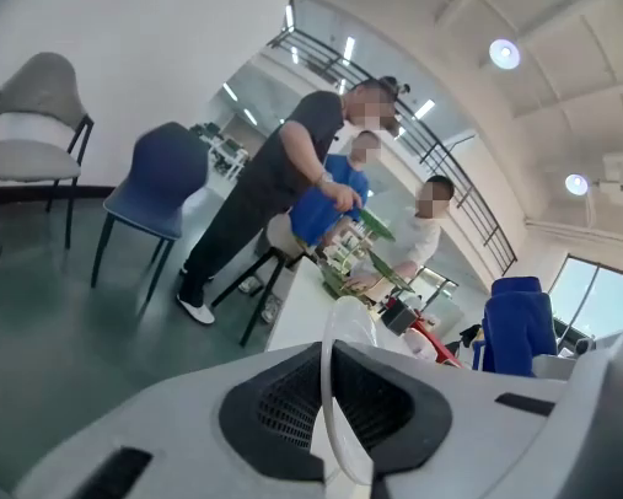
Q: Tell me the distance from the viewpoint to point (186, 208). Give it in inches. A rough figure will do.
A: 80 in.
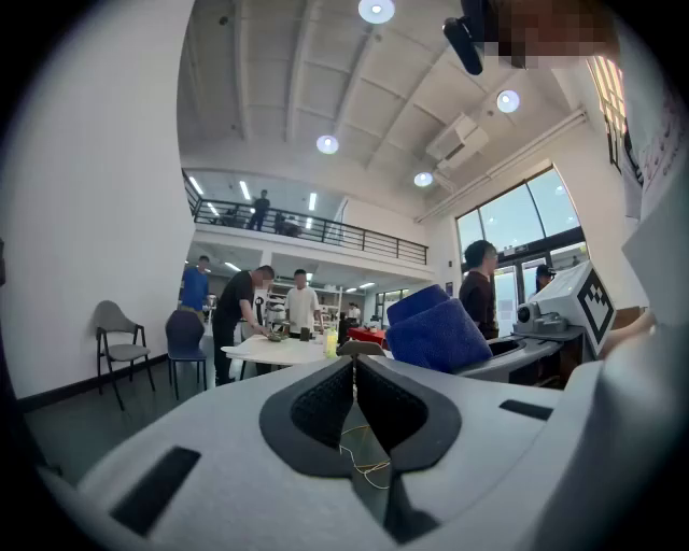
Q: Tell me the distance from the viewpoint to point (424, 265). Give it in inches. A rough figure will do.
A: 210 in.
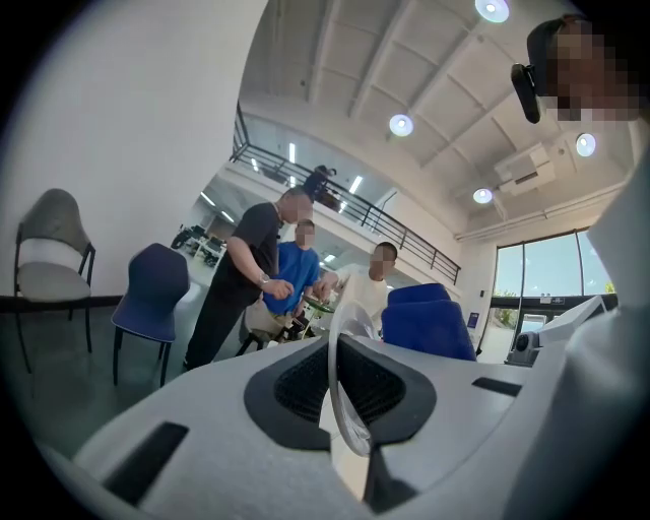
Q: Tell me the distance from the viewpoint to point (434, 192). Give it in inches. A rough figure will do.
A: 177 in.
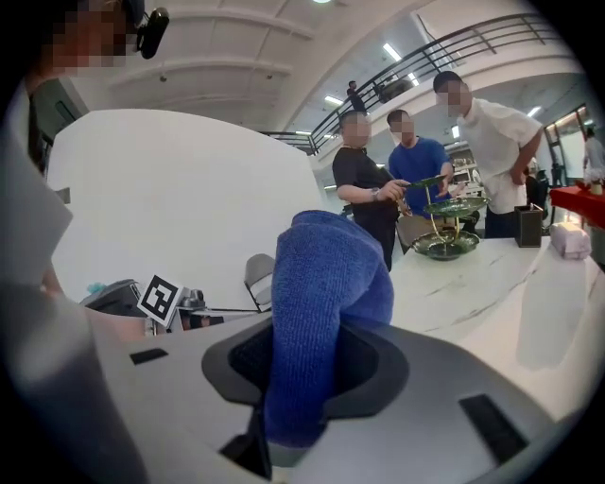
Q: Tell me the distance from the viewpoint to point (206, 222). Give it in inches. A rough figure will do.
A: 51 in.
